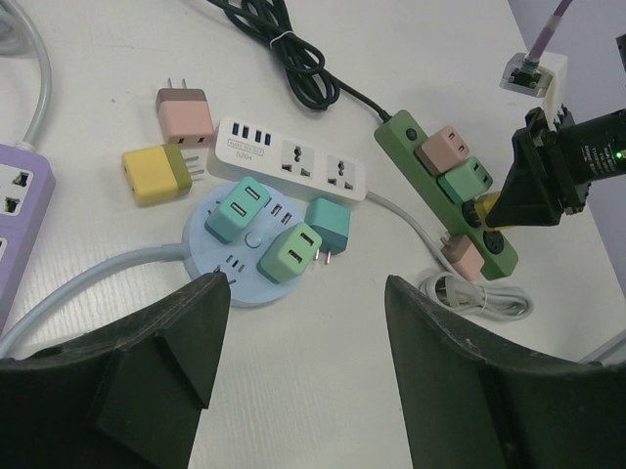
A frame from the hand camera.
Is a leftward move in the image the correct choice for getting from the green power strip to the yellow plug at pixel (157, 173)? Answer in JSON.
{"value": "yes"}
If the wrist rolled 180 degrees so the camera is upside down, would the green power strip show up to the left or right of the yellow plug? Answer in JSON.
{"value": "left"}
